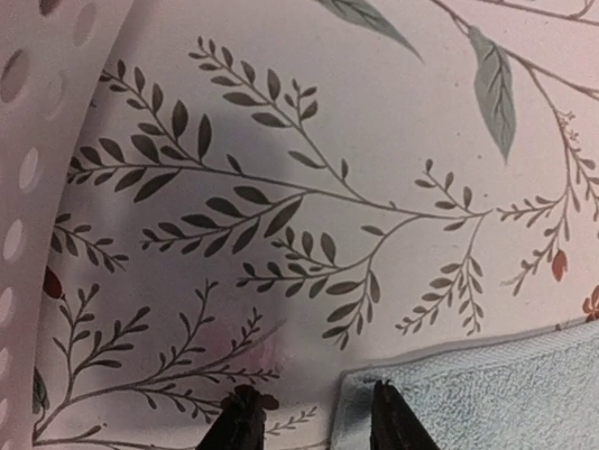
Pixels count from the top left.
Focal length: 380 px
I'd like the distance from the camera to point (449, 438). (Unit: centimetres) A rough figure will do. 11
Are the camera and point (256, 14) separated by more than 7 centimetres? yes
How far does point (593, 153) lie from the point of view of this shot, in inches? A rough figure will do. 4
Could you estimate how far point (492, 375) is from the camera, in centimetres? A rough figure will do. 11
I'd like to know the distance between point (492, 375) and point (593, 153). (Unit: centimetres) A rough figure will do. 9
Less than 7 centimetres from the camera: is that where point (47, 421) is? no
